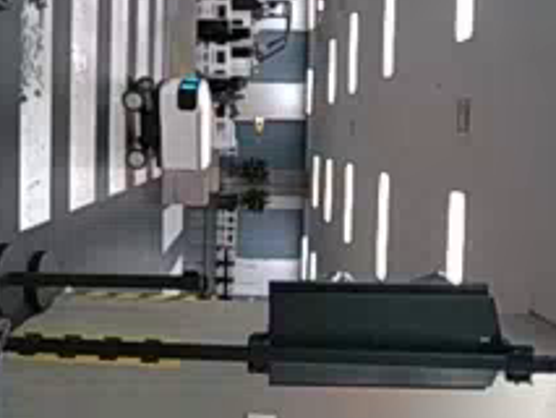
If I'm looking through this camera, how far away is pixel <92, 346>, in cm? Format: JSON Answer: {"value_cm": 172.4}
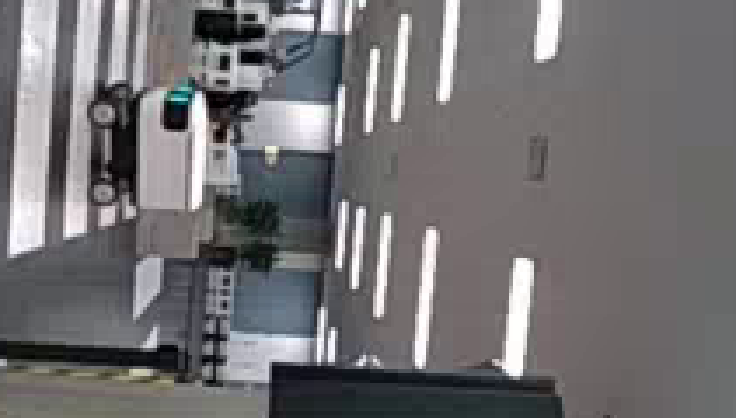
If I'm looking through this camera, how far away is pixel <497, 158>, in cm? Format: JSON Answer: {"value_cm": 540.0}
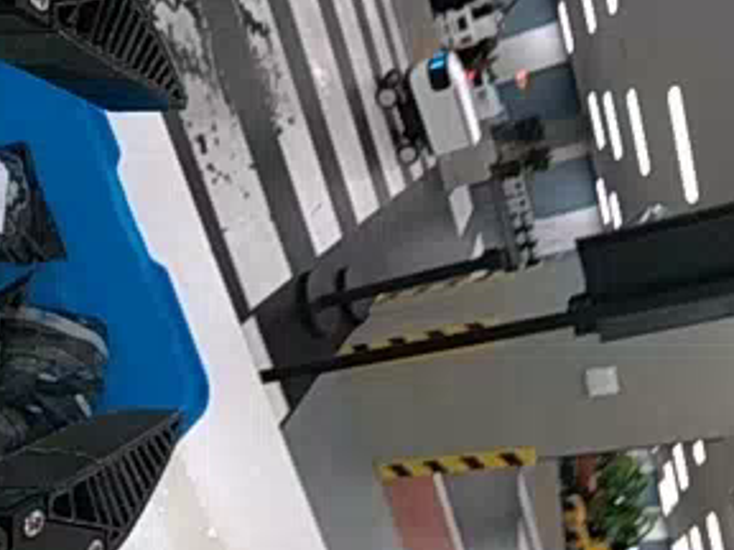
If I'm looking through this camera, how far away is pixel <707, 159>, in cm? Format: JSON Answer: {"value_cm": 506.7}
